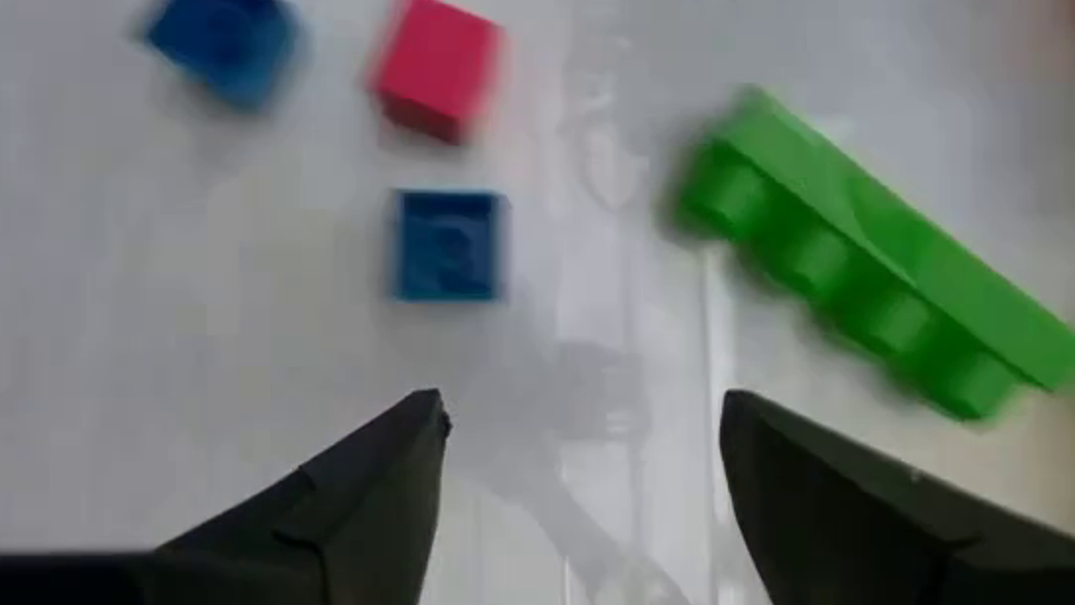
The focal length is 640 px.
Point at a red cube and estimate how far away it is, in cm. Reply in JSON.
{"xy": [436, 64], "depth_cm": 17.8}
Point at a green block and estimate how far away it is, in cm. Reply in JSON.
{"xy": [780, 194], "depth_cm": 18.5}
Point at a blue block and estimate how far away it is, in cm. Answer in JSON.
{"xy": [221, 28], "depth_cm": 18.3}
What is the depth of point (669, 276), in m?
0.213
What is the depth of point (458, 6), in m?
0.210
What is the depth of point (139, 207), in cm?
20.3
